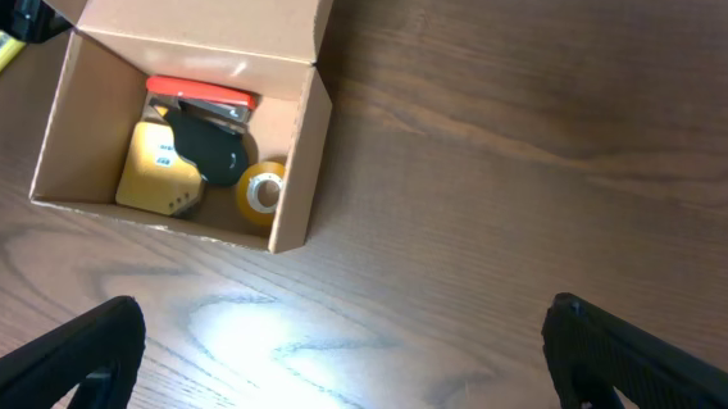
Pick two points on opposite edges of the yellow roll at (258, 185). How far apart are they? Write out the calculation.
True size ~ 5.4 cm
Edges: (250, 221), (265, 161)
Apparent size = sqrt((265 - 250)**2 + (221 - 161)**2) = 62 px
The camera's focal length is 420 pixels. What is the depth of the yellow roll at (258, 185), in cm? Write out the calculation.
Distance from the camera = focal length * true size / apparent size = 420 * 5.4 / 62 = 36.6 cm
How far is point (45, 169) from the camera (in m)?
0.314
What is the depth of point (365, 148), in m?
0.379
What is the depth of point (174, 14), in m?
0.310
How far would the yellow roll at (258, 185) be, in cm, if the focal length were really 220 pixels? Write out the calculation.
Distance from the camera = focal length * true size / apparent size = 220 * 5.4 / 62 = 19.2 cm
